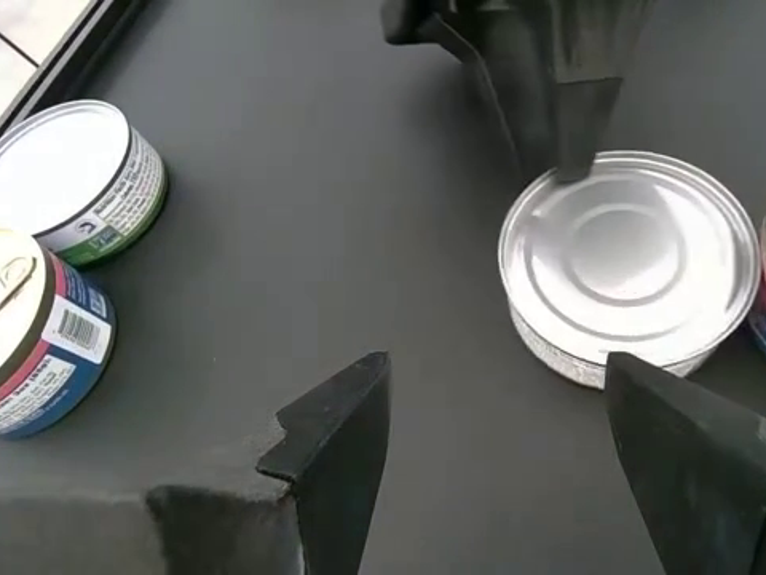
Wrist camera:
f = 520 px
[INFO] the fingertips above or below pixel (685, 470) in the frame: above
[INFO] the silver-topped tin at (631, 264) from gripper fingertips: 85 mm
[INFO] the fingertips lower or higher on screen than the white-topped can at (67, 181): lower
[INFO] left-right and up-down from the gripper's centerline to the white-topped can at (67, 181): 195 mm to the left and 22 mm up
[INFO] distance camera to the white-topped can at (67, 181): 248 mm
